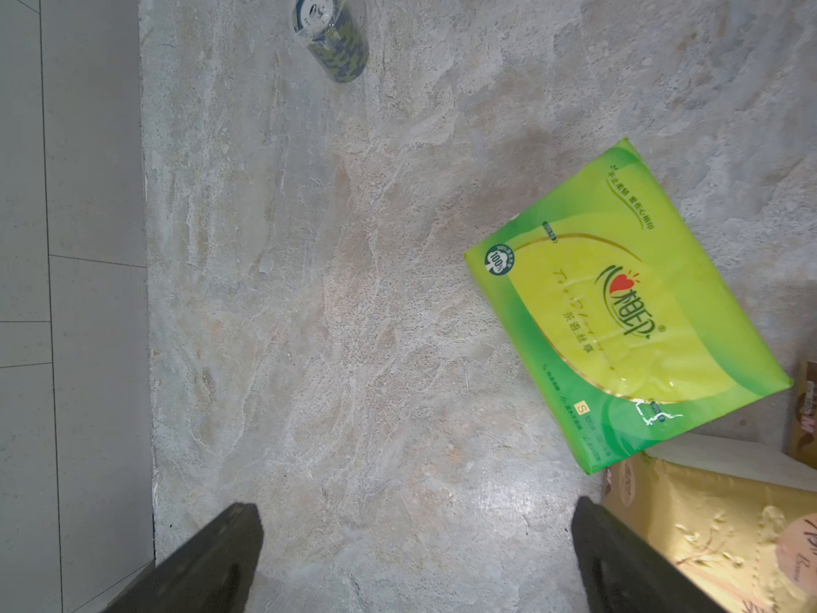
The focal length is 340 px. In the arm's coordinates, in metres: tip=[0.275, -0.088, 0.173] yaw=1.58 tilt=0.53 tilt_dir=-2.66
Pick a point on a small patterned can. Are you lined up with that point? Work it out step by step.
Small patterned can: pixel (330, 36)
Going straight down, the gripper lands at: (477, 391)
Offset right in the image ≈ -0.092 m
Offset up in the image ≈ 0.230 m
Image right, in the arm's axes = (cos(yaw), sin(yaw)) = (cos(1.58), sin(1.58)) = (-0.009, 1.000)
Image up, in the arm's axes = (-sin(yaw), cos(yaw)) = (-1.000, -0.009)
Move = offset right · image right + offset up · image up = -0.092 · (-0.009, 1.000) + 0.230 · (-1.000, -0.009) = (-0.229, -0.094) m
Target = tip + move = (0.275, -0.088) + (-0.229, -0.094) = (0.046, -0.182) m
Distance to move = √((-0.229)² + (-0.094)²) = 0.248 m
Lined up (within 0.02 m)? 0.248 ≥ 0.02, so no
